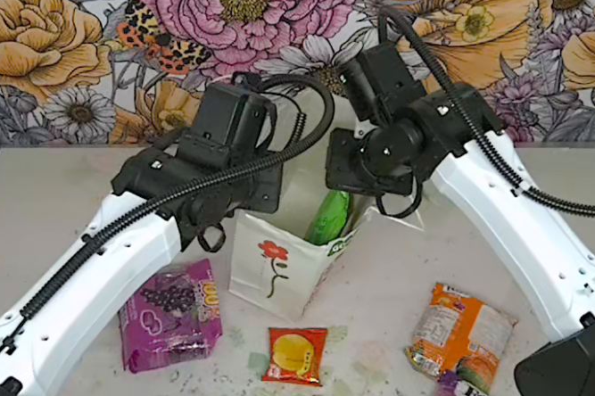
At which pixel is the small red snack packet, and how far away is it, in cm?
(295, 356), 94.6 cm
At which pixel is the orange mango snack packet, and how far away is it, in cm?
(458, 333), 95.3 cm
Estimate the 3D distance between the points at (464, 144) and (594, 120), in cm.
79.6
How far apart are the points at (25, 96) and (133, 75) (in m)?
0.198
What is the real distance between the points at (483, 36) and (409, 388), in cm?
57.2
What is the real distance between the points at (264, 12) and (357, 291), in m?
0.456
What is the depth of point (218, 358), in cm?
96.4
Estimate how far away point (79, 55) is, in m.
1.104
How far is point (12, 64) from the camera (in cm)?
112.1
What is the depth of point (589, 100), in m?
1.208
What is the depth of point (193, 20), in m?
1.061
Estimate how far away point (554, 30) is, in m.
1.095
